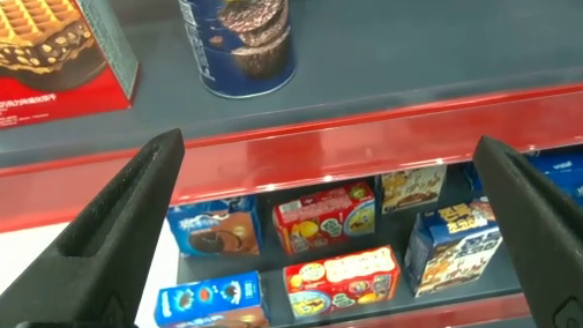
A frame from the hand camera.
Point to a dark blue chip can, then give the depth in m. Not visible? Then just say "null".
(237, 24), 0.199 m
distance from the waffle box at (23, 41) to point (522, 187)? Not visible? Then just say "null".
0.236 m
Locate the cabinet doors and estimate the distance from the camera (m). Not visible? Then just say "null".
null
